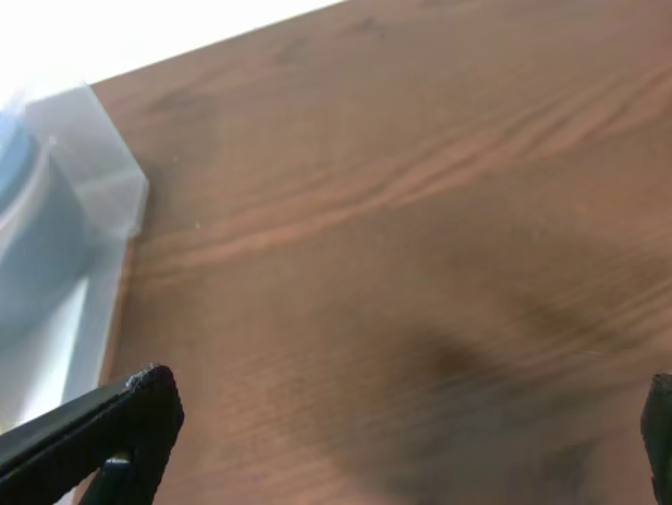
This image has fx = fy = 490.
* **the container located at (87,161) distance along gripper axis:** 26 centimetres.
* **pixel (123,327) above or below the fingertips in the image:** Above.
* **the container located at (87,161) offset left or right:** Left by 23 centimetres.
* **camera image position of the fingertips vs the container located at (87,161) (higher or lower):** Lower.
